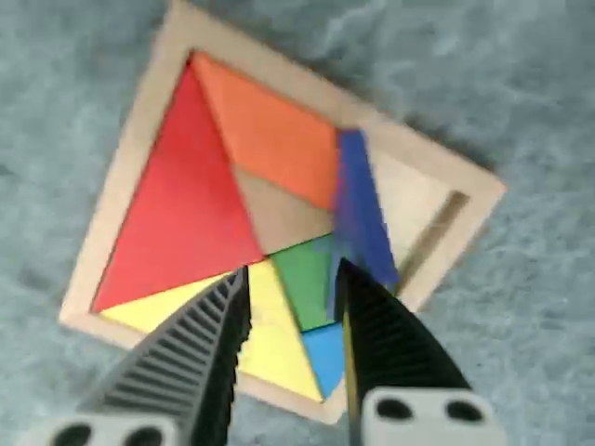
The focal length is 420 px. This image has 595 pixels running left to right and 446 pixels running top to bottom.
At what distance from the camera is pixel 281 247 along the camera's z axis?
0.137 meters

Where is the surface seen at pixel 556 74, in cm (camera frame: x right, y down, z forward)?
(7.8, -4.2, 12.3)

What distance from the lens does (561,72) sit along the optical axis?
12.3 cm

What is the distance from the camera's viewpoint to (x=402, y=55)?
0.391 feet

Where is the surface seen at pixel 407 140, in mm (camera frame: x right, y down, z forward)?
(35, -23, 123)

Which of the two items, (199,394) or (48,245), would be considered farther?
(48,245)

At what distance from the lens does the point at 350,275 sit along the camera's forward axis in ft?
0.375

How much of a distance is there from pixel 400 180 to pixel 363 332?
54 mm

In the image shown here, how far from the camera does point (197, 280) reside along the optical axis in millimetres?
143

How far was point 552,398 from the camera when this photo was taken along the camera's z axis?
181mm

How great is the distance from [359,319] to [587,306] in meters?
0.116

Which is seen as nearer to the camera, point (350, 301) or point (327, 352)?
point (350, 301)

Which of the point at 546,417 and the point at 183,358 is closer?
the point at 183,358

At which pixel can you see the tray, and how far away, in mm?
(128, 177), 128 mm

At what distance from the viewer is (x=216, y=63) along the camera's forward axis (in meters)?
0.114

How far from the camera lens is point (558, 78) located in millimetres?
123

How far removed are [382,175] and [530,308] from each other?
3.31 inches

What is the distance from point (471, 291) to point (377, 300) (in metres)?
0.069
